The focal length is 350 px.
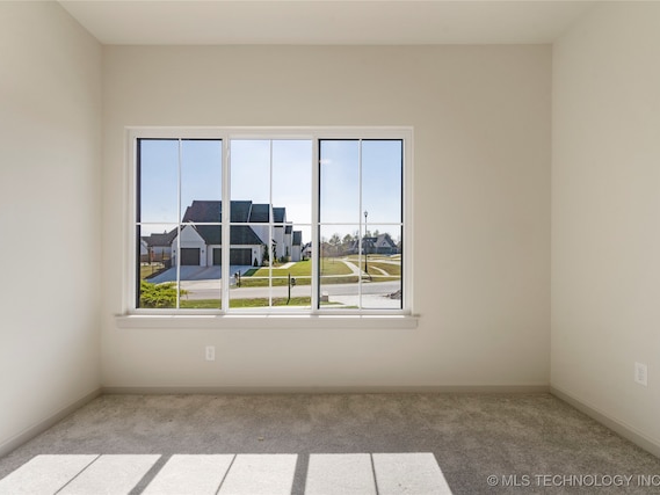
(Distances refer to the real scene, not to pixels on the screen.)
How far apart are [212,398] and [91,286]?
133cm

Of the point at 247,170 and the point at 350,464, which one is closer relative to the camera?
the point at 350,464

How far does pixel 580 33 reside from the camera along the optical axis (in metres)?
2.67

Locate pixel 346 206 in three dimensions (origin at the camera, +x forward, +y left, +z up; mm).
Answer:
(3069, -139, 353)

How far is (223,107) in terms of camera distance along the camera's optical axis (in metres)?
2.96

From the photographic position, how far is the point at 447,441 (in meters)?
2.22

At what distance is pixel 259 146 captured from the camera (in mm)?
3071

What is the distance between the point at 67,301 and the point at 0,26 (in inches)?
70.4

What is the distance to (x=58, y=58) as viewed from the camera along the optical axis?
2.51m

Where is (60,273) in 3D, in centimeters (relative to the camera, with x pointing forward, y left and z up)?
(252, 193, -18)

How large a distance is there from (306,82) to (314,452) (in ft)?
9.00

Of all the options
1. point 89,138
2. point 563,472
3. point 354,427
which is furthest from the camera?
point 89,138

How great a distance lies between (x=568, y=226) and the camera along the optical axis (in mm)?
2770

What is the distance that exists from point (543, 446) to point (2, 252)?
3.45 metres

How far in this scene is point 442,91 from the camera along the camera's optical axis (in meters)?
2.96

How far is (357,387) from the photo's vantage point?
2925 millimetres

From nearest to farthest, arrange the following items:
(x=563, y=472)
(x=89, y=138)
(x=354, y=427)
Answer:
(x=563, y=472) → (x=354, y=427) → (x=89, y=138)

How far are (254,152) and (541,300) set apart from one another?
2742 millimetres

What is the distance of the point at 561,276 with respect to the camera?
2846 millimetres

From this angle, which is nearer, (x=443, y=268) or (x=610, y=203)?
(x=610, y=203)

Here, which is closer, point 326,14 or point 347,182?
point 326,14

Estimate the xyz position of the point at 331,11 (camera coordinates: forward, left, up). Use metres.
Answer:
(2.53, -0.01, 1.70)

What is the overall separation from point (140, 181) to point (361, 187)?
6.31 ft
